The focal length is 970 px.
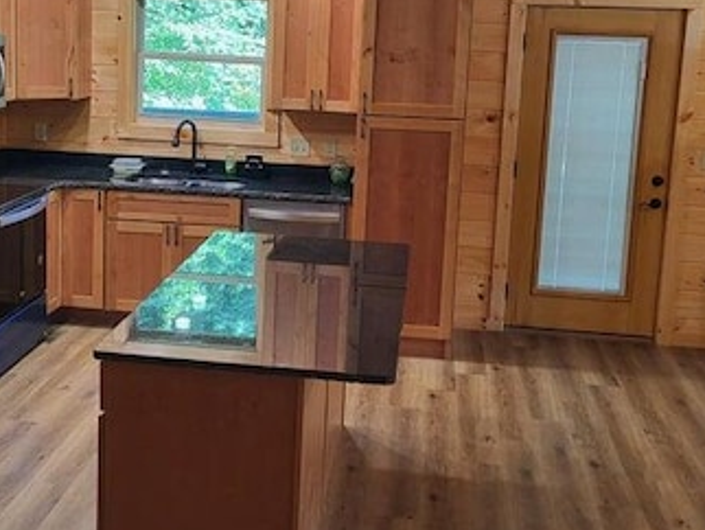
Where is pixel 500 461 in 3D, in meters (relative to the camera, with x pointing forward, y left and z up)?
(4.34, -0.63, -0.83)

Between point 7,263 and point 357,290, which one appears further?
point 7,263

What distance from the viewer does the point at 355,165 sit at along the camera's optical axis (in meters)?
5.42

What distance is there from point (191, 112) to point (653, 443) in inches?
129

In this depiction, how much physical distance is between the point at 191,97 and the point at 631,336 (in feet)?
10.1

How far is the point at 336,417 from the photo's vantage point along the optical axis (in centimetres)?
407

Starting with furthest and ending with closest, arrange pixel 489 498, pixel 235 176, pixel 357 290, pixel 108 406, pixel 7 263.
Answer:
pixel 235 176 → pixel 7 263 → pixel 489 498 → pixel 357 290 → pixel 108 406

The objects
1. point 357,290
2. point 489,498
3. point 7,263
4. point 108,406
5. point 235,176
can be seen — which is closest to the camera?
point 108,406

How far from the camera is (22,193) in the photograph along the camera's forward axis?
501 cm

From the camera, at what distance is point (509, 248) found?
604 cm

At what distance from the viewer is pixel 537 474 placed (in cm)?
424

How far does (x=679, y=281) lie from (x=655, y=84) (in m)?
1.18

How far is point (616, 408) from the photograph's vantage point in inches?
199

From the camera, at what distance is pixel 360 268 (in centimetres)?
362

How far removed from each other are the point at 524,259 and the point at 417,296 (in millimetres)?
962

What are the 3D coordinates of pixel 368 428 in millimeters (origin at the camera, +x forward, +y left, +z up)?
(4588, -69, -745)

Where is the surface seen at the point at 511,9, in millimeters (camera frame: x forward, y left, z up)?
(5692, -925, 1495)

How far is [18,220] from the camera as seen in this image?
4.91 meters

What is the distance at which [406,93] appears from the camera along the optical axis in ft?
17.0

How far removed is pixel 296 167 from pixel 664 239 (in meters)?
2.23

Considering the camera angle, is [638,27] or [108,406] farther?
[638,27]

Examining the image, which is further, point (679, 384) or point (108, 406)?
point (679, 384)

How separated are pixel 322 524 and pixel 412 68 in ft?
8.31
